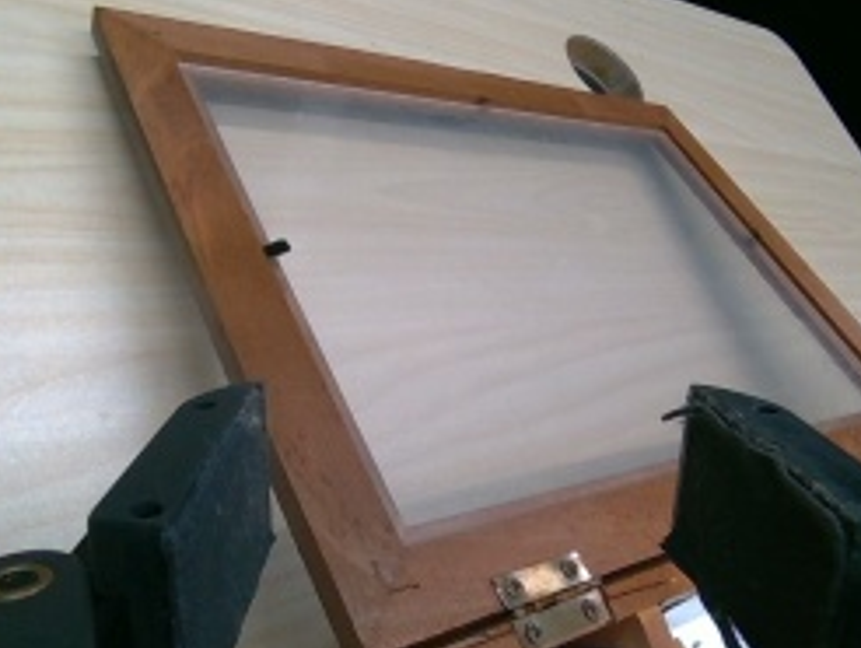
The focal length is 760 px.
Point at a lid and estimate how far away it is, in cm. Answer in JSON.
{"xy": [488, 257], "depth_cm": 26.8}
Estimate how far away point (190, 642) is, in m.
0.073
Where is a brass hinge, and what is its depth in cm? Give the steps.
Location: (551, 593)
Edge pixels: (538, 564), (568, 638)
Span in the image = sqrt((568 - 538)^2 + (638 - 564)^2) = 80 px
True span: about 1.5 cm
Depth = focal length * true span / span in the image = 760 * 1.5 / 80 = 14.2 cm
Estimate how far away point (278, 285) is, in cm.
17.4
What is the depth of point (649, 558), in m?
0.169
